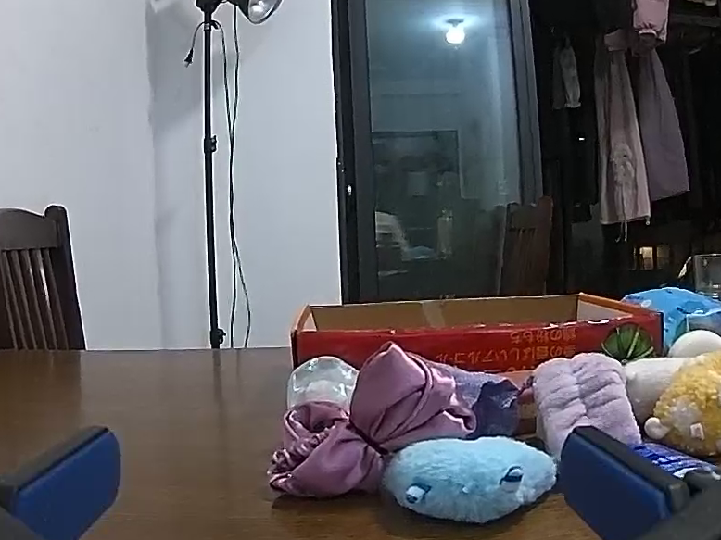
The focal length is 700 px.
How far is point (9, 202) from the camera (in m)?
1.164
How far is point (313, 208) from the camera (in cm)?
216.7
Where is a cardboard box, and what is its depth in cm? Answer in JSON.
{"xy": [486, 340], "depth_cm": 56.7}
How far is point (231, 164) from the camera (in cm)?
214.8
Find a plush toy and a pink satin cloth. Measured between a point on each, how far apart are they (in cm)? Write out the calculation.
Plush toy: at (440, 478), depth ≈ 32.9 cm
Pink satin cloth: at (404, 398), depth ≈ 37.5 cm
Gap in the image plane ≈ 3.5 cm
Depth gap = 37.5 - 32.9 = 4.6 cm
Straight-line distance = √(gap in the image plane² + depth gap²) = √(3.5² + 4.6²) = 5.8 cm
